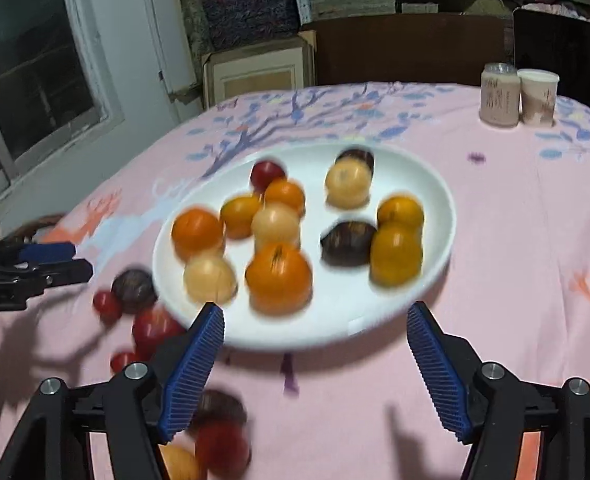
Q: how far away is the piled white round plate near x=440, y=229 from the camera in this shot
Tell me briefly.
A: Maybe 0.222 m.
Q: Give an estimate of the distance between the spot at pixel x=565, y=90 and the piled white round plate near x=440, y=229. Tell me briefly.
A: About 1.203 m.
Q: What's the z-distance of the spot at pixel x=565, y=90 from the camera? Tell me briefly.
A: That's 0.790 m.
Q: Pick the nearer of the spot at pixel x=458, y=167 and the spot at pixel x=434, y=438. Tell me briefly.
A: The spot at pixel x=434, y=438 is in front.
